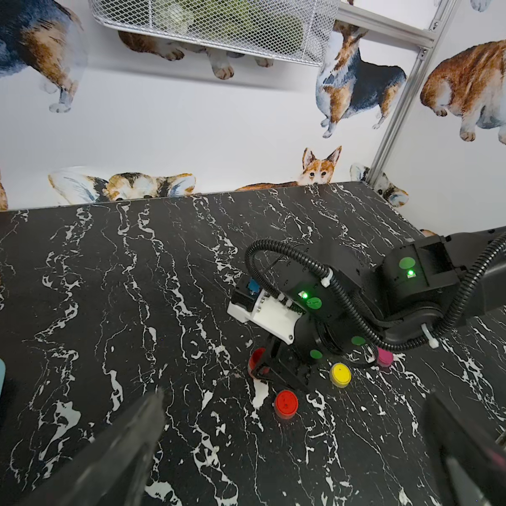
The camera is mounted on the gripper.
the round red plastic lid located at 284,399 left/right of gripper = left
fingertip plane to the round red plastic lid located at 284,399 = 8 inches
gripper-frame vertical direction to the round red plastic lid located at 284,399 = down
